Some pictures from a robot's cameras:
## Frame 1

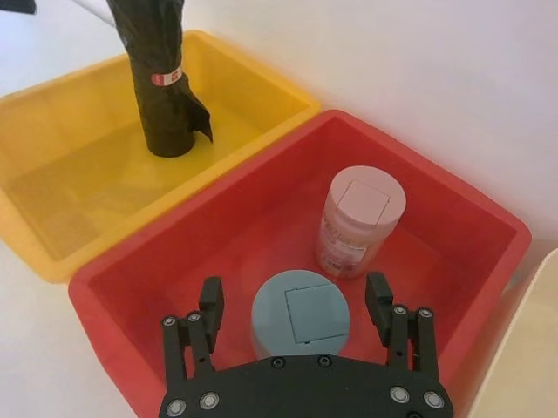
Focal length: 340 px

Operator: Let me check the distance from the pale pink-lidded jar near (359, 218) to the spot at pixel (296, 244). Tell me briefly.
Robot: Best guess: 0.088 m.
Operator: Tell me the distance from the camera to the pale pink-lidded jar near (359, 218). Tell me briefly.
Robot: The pale pink-lidded jar near (359, 218) sits about 0.210 m away.
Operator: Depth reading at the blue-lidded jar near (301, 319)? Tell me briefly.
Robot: About 0.166 m.
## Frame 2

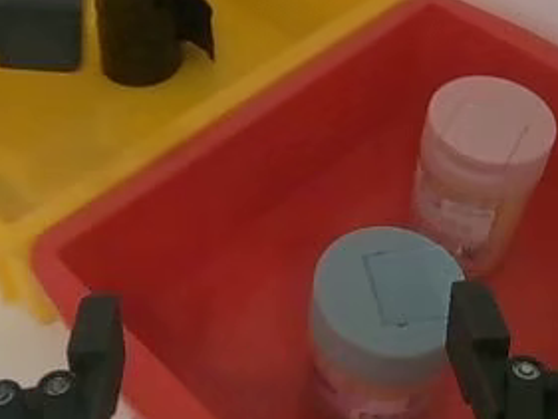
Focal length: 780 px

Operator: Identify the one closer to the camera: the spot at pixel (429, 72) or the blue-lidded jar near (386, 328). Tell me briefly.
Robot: The blue-lidded jar near (386, 328), I think.
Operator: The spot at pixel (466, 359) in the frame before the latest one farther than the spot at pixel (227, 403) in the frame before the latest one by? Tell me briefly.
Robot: Estimated 0.081 m.
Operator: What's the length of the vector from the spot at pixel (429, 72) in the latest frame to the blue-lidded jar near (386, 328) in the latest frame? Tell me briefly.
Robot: Roughly 0.194 m in a straight line.
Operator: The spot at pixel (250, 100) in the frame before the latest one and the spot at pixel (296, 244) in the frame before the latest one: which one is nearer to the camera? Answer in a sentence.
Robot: The nearer one is the spot at pixel (296, 244) in the frame before the latest one.
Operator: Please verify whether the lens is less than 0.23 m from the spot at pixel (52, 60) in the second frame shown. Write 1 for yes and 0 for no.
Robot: 1
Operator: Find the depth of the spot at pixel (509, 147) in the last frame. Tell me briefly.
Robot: It's roughly 0.298 m from the lens.
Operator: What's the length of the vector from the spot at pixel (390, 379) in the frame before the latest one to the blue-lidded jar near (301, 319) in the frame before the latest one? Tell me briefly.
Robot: Somewhere around 0.066 m.
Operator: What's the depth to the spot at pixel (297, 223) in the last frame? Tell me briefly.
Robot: 0.371 m.
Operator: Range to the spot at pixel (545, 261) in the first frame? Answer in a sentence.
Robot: The camera is 0.208 m from the spot at pixel (545, 261) in the first frame.
